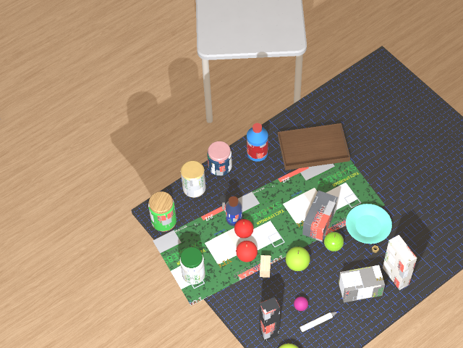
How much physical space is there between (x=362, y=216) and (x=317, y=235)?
6.60 inches

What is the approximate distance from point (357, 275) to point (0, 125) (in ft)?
6.654

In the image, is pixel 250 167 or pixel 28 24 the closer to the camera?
pixel 250 167

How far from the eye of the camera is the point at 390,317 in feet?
9.203

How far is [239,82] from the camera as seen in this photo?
4285mm

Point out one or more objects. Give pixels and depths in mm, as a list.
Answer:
- can (193, 178): 2954 mm
- ball (301, 304): 2791 mm

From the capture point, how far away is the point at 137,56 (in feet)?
14.376

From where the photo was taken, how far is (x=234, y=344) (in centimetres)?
360.5

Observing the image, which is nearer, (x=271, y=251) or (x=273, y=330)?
(x=273, y=330)

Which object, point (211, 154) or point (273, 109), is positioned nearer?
point (211, 154)

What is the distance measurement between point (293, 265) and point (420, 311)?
1006mm

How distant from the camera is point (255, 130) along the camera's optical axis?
9.856 feet

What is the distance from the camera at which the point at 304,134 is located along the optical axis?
316.3cm

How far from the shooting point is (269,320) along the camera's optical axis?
2663mm

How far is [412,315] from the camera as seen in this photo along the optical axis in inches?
143.68

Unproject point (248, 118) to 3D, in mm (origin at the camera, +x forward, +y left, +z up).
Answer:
(4174, -75, 243)

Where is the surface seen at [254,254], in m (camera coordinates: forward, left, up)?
(2.878, -0.069, -0.244)

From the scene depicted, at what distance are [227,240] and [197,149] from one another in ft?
3.884
